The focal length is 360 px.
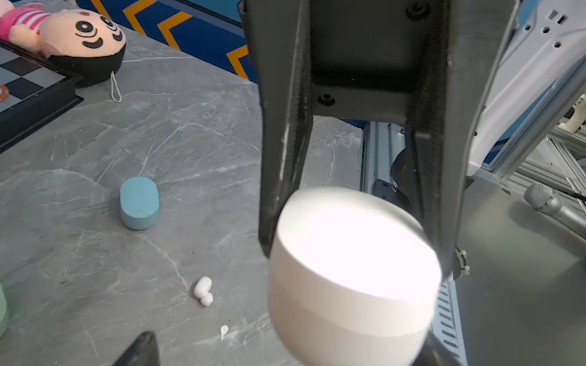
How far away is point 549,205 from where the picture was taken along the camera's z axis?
692 mm

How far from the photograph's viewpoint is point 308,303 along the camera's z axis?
75mm

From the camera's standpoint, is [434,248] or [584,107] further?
[584,107]

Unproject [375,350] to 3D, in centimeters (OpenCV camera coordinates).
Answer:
(1.6, 3.1, 7.5)

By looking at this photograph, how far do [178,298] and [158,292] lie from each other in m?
0.021

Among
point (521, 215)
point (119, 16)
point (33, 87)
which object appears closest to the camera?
point (33, 87)

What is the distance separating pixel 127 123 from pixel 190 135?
0.090m

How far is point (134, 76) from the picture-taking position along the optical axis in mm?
592

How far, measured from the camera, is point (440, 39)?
0.107 metres

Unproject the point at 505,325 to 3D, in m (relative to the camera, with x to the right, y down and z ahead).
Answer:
(0.277, 0.171, 0.492)

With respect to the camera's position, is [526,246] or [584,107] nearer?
[526,246]

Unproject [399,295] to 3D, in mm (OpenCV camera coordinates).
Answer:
(21, 20, 74)

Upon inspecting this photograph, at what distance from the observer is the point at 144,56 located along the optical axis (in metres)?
0.646

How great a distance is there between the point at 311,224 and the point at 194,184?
41.3 cm

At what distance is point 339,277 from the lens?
7.3cm

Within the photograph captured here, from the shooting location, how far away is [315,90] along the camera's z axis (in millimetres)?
153

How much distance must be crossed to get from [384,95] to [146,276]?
0.317m

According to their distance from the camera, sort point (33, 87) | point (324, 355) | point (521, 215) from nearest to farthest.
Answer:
1. point (324, 355)
2. point (33, 87)
3. point (521, 215)

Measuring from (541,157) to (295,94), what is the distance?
39.99 inches

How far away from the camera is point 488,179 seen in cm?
74.0

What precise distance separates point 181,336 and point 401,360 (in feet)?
1.020

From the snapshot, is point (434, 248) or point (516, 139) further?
point (516, 139)

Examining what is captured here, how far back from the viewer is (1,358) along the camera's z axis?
29.0 cm
